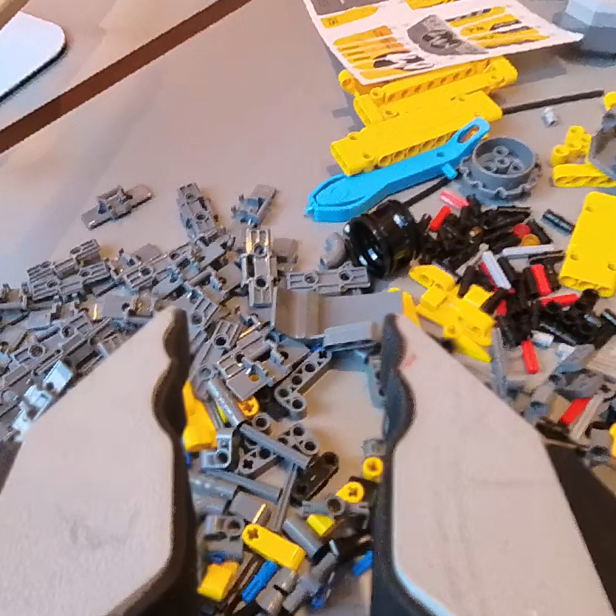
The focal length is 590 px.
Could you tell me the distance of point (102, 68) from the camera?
0.410 meters

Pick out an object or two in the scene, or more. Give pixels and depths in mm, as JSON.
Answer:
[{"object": "sticker sheet", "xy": [423, 5], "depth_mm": 426}, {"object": "black wheel hub", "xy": [381, 235], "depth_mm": 266}]

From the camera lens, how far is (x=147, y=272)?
0.292 m

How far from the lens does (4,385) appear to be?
0.247 meters

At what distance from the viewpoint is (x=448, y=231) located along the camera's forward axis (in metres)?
0.294

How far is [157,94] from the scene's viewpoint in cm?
38.7

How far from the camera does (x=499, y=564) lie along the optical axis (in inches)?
2.81

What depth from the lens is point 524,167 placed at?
0.317 meters
